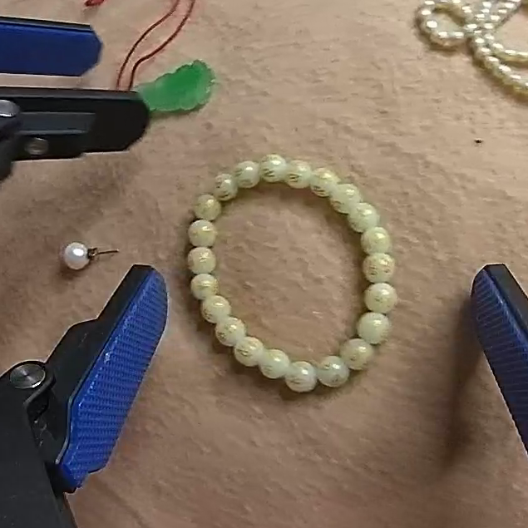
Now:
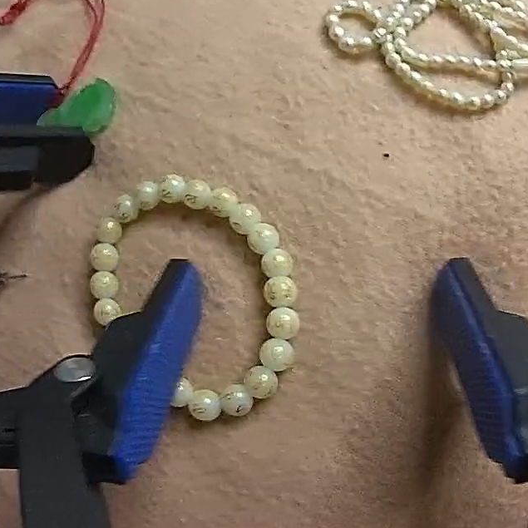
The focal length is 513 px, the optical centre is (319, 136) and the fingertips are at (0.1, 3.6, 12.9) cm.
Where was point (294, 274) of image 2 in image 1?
[391, 251]
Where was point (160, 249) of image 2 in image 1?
[259, 227]
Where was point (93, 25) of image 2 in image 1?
[183, 8]
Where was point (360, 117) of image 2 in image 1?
[453, 106]
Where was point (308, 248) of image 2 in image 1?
[405, 226]
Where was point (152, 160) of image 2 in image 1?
[250, 140]
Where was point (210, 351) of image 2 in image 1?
[306, 324]
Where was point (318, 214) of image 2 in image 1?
[415, 195]
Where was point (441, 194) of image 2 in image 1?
out of view
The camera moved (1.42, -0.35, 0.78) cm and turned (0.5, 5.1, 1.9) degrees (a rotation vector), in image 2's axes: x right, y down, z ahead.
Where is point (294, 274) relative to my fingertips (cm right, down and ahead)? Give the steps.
Match in image 1: (391, 251)
Lens distortion: small
With the camera's turn undone = (391, 251) rotated by (-0.5, -5.1, -1.9) degrees = (349, 253)
Disparity in x = 349 - 294 = 55 px
Pixels from centre = 349 - 319 = 30 px
Depth = (focal length * move right - pixels from centre * move ahead) / disparity = (513 * 1.42 - 30 * 0.78) / 55 = (728.46 - 23.4) / 55 = 705.06 / 55 = 12.8 cm
Right of the camera = (x - centre x) * depth / focal length = (294 - 319) * 12.8 / 513 = -0.6 cm
Down from the camera = (y - centre y) * depth / focal length = (274 - 136) * 12.8 / 513 = 3.4 cm
From the fingertips = (right, down, depth) - fingertips = (-0.6, 3.4, 12.8) - (0.1, 3.6, 12.9) = (-0.7, -0.2, -0.1) cm
Between the fingers? yes
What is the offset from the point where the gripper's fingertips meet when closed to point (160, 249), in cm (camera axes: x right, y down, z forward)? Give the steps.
Match in image 1: (259, 227)
Lens distortion: too large to triangulate
Estimated depth ~ 13.0 cm
Right of the camera ~ -4.3 cm
Down from the camera ~ 3.0 cm
From the fingertips = (right, down, depth) - fingertips = (-4.3, 3.0, 13.0) - (0.1, 3.6, 12.9) = (-4.4, -0.6, 0.1) cm
Between the fingers? maybe
